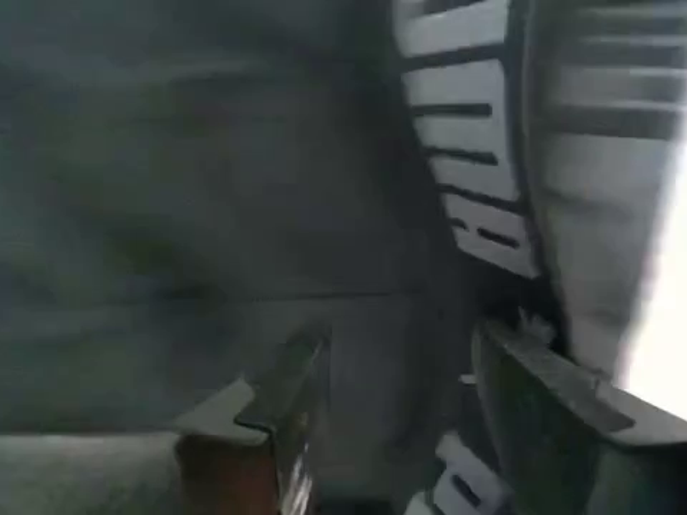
Q: The spot at pixel (175, 331) is how far from the spot at pixel (6, 26)? (Unit: mm) Answer in a sentence.
A: The real-world distance between the spot at pixel (6, 26) and the spot at pixel (175, 331) is approximately 89 mm.
Q: What's the distance from my viewpoint to the spot at pixel (179, 364)? (Unit: mm) Answer in a sentence.
A: By my estimate, the spot at pixel (179, 364) is 136 mm from the camera.
Q: Give an estimate of the distance between the spot at pixel (179, 364) and the spot at pixel (684, 253). (Unit: mm) Answer in a sentence.
A: Taking depth into account, the spot at pixel (179, 364) and the spot at pixel (684, 253) are 150 mm apart.
Q: What's the camera depth reading for the spot at pixel (171, 395)? (Unit: mm) Tell me briefly.
A: The depth of the spot at pixel (171, 395) is 137 mm.
Q: Tell me how far into the scene the spot at pixel (175, 331) sits, measured from the camera. (Unit: mm) Answer in a sentence.
A: By my estimate, the spot at pixel (175, 331) is 135 mm from the camera.
Q: Depth estimate for the spot at pixel (128, 417), please. (Unit: mm) Answer in a sentence.
A: The spot at pixel (128, 417) has a depth from the camera of 138 mm.
Q: Is the spot at pixel (674, 391) more than 300 mm from where the picture was taken?
A: nope
Q: What distance is there between the spot at pixel (171, 395) and the spot at pixel (128, 417)? (Unit: mm) Answer in a sentence.
A: A straight line from the spot at pixel (171, 395) to the spot at pixel (128, 417) would be 14 mm long.
